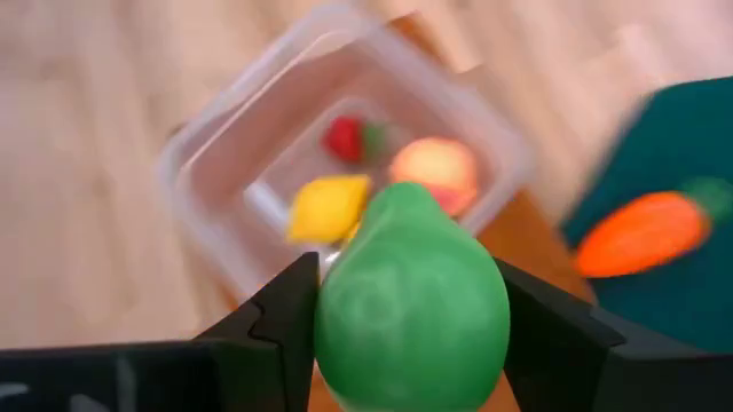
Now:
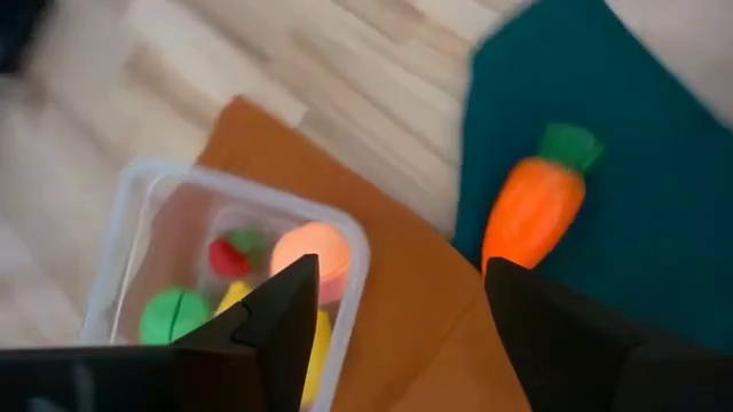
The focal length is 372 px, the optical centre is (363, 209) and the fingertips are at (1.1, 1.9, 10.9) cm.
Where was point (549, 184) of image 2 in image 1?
[678, 217]
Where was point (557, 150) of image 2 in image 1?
[697, 193]
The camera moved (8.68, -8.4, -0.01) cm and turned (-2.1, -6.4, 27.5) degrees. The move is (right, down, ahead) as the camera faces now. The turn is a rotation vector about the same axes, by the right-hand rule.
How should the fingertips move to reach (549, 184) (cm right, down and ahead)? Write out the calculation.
In image 1: (678, 217)
Lens distortion: small
Without the rotation = (678, 217) rotated by (2.1, 6.4, -27.5) degrees = (718, 30)
Disparity in x = 718 − 549 = 169 px
Pixels from centre = 718 − 363 = 355 px
Depth = (focal length × move right − pixels from centre × move ahead) / disparity = (372 × 8.68 − 355 × (-0.01)) / 169 = (3228.96 − (-3.55)) / 169 = 3232.51 / 169 = 19.1 cm
Right of the camera = (x − centre x) × depth / focal length = (549 − 363) × 19.1 / 372 = 9.6 cm
Down from the camera = (y − centre y) × depth / focal length = (184 − 209) × 19.1 / 372 = -1.3 cm
From the fingertips = (right, down, depth) − fingertips = (9.6, -1.3, 19.1) − (1.1, 1.9, 10.9) = (8.5, -3.2, 8.2) cm
Between the fingers? no
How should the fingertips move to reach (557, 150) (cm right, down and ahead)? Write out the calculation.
In image 1: (697, 193)
Lens distortion: small
Without the rotation = (697, 193) rotated by (2.1, 6.4, -27.5) degrees = (727, -5)
Disparity in x = 727 − 557 = 170 px
Pixels from centre = 727 − 363 = 364 px
Depth = (focal length × move right − pixels from centre × move ahead) / disparity = (372 × 8.68 − 364 × (-0.01)) / 170 = (3228.96 − (-3.64)) / 170 = 3232.6 / 170 = 19.0 cm
Right of the camera = (x − centre x) × depth / focal length = (557 − 363) × 19.0 / 372 = 9.9 cm
Down from the camera = (y − centre y) × depth / focal length = (150 − 209) × 19.0 / 372 = -3.0 cm
From the fingertips = (right, down, depth) − fingertips = (9.9, -3.0, 19.0) − (1.1, 1.9, 10.9) = (8.8, -4.9, 8.1) cm
Between the fingers? no
